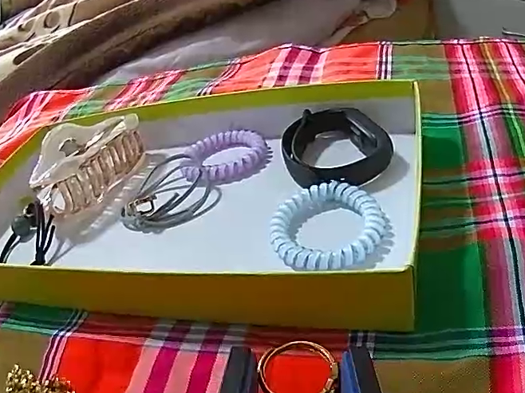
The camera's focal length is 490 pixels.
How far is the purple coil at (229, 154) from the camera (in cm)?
30.3
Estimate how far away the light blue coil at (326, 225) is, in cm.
22.2
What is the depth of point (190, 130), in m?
0.316
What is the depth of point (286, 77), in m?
0.353
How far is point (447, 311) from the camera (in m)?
0.183
